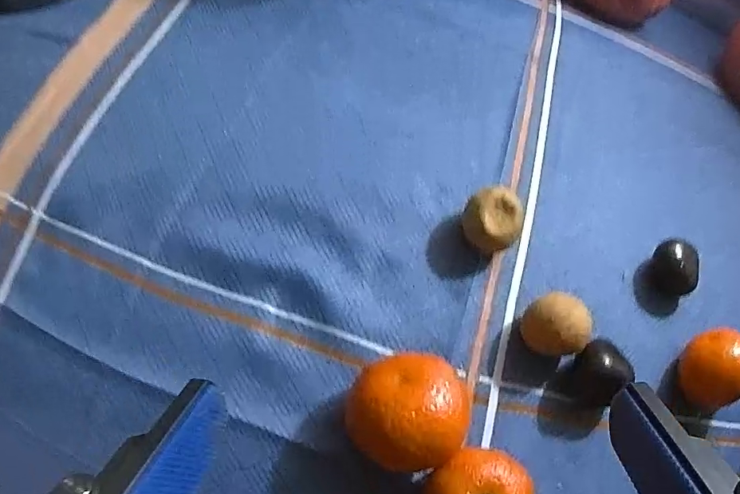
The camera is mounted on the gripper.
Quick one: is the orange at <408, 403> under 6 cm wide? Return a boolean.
True
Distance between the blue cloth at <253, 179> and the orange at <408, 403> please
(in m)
0.110 m
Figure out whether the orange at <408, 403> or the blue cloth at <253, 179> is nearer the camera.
The orange
